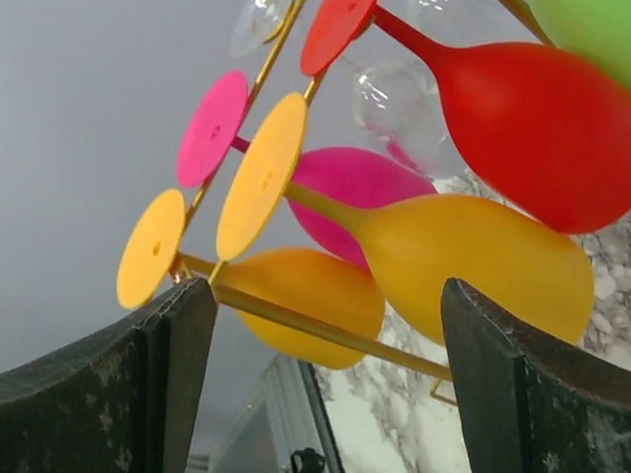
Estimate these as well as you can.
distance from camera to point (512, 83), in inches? It's roughly 9.0 in from the lens.
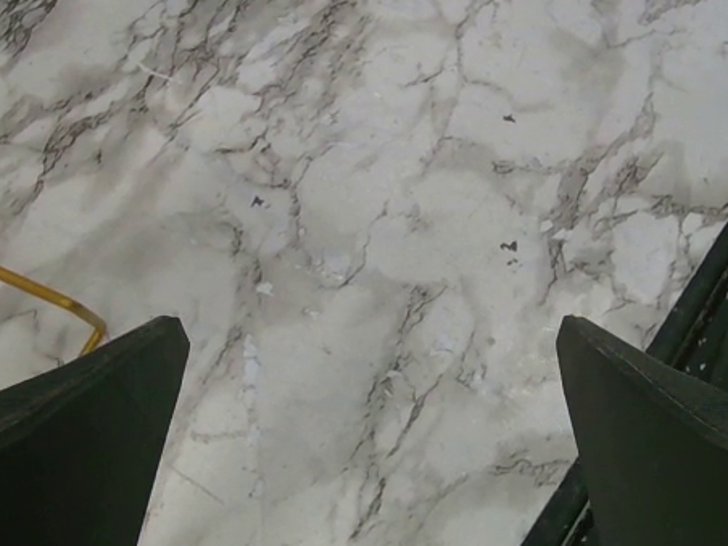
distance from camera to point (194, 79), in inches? It's roughly 13.8 in from the lens.
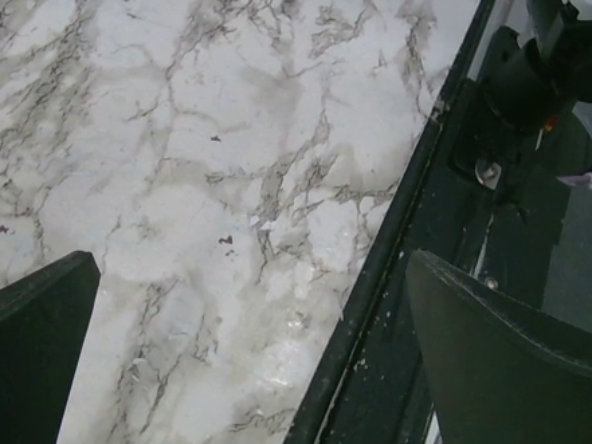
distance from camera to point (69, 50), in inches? It's roughly 14.6 in from the lens.
